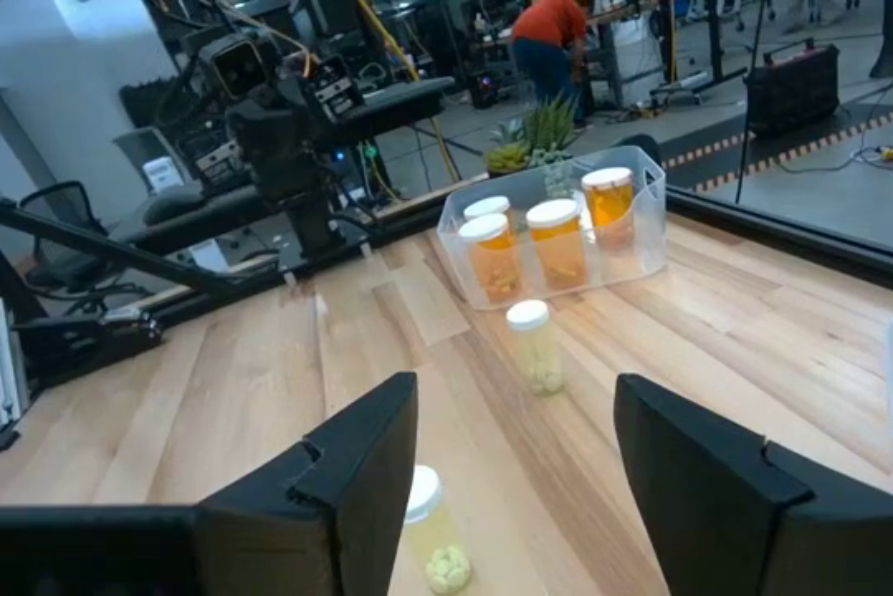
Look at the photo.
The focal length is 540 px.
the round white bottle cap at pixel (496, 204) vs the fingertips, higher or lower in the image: higher
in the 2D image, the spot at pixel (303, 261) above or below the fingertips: above
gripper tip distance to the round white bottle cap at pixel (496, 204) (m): 0.44
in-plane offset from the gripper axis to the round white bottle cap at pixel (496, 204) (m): 0.01 right, then 0.04 down
